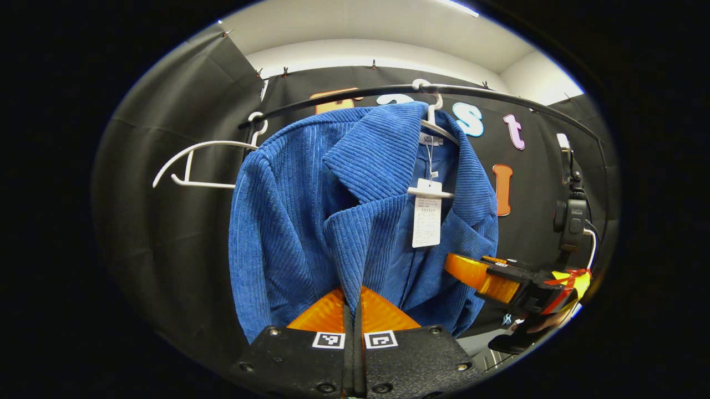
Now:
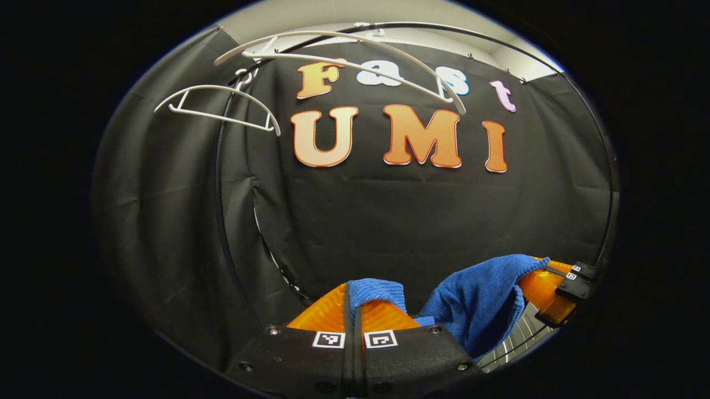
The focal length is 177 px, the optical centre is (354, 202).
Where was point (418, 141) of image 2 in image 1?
hidden
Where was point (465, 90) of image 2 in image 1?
[479, 130]
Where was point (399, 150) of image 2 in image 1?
hidden
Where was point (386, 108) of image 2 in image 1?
hidden
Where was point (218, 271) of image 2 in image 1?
[232, 308]
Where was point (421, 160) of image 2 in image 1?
hidden
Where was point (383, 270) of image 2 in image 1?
hidden
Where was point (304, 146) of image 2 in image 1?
hidden
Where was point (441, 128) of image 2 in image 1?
hidden
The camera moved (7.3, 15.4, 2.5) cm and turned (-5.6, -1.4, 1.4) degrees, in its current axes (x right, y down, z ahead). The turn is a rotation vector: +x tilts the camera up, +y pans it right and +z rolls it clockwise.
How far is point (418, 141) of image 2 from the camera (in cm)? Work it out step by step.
In image 1: hidden, so can't triangulate
Depth ≈ 67.4 cm
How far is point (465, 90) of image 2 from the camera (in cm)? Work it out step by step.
In image 1: (479, 130)
Lens distortion: too large to triangulate
Depth ≈ 59.4 cm
